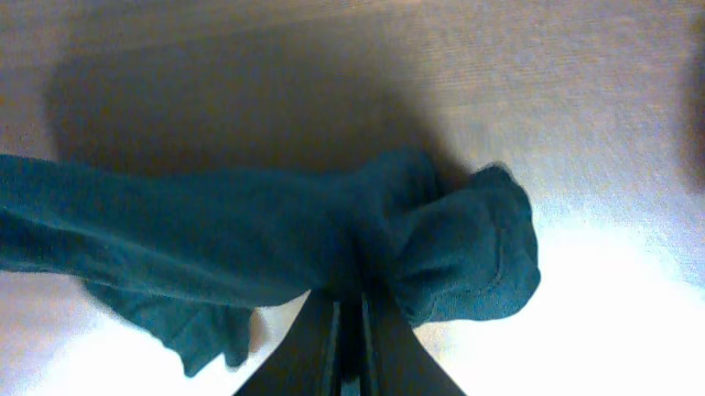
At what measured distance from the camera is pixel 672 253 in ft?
0.984

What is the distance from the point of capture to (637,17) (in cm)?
27.9

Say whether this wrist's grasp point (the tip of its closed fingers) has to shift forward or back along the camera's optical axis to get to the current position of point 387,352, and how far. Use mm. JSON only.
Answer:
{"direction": "back", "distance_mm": 38}

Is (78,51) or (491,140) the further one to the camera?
(78,51)

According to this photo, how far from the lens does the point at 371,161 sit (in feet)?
1.091

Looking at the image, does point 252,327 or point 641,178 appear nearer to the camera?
point 641,178

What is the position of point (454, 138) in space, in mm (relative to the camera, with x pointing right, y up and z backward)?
(94, 53, -321)

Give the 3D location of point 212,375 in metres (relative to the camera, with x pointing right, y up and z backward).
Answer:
(-0.161, -0.211, -0.417)

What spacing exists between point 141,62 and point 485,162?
36.0 centimetres

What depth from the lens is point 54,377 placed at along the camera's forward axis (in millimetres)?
469

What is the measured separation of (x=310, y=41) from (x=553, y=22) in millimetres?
209

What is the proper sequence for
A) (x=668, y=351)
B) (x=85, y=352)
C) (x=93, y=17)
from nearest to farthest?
(x=668, y=351) → (x=93, y=17) → (x=85, y=352)

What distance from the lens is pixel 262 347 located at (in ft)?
1.302

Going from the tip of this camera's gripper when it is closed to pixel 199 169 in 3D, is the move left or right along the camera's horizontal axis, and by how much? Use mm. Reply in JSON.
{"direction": "left", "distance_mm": 157}

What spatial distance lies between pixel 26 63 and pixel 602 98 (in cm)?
58.6

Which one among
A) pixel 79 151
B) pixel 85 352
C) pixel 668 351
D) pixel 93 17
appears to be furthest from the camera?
pixel 85 352

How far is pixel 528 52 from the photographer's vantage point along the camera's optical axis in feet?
0.979

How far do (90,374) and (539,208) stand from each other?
0.564 m

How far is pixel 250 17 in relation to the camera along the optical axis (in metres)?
0.340

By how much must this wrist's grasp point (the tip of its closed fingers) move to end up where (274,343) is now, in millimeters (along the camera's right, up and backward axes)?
(-82, -127, -298)

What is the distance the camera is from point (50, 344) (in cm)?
46.1

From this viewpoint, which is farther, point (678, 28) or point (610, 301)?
point (610, 301)

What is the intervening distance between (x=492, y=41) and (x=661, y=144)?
0.528ft

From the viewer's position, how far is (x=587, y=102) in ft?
0.969

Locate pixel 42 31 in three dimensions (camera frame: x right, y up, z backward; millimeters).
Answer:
(-337, 182, -389)

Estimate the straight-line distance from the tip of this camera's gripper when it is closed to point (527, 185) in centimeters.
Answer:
27.4

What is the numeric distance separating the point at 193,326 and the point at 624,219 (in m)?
0.443
